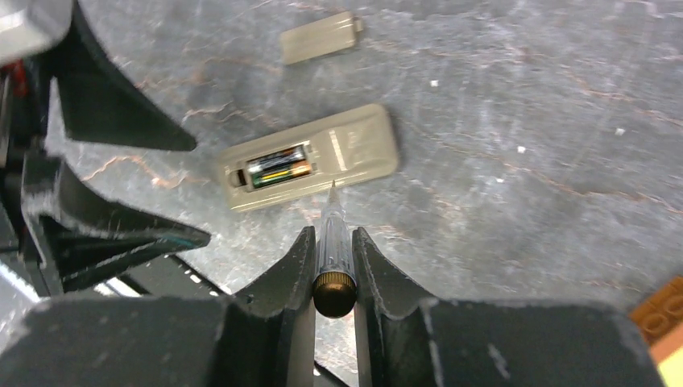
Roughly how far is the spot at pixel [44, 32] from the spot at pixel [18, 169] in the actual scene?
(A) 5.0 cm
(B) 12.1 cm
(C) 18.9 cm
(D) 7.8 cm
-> D
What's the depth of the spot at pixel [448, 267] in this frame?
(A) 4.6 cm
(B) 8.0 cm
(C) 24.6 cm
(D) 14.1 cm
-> C
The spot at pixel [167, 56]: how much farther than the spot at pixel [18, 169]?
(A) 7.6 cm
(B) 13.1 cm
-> B
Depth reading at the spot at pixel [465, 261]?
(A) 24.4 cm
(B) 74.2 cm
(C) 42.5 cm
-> A
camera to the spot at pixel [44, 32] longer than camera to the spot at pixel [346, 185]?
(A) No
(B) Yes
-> A
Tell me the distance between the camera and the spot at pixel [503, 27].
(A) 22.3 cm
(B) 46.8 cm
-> A
